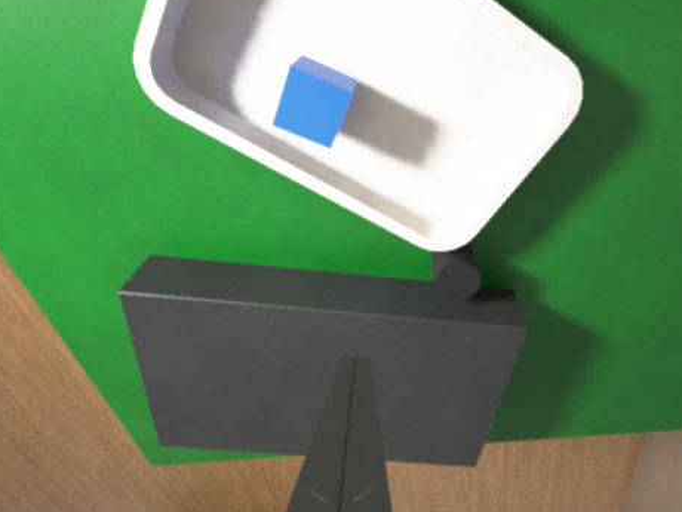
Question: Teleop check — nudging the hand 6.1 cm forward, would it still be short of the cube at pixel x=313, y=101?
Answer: yes

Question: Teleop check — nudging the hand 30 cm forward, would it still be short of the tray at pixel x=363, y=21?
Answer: no

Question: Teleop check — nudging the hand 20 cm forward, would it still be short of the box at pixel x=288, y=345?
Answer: no

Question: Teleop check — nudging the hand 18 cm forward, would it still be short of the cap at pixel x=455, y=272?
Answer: no

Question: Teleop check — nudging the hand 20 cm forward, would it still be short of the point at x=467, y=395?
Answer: no

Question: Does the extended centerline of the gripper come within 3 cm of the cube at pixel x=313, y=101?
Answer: no

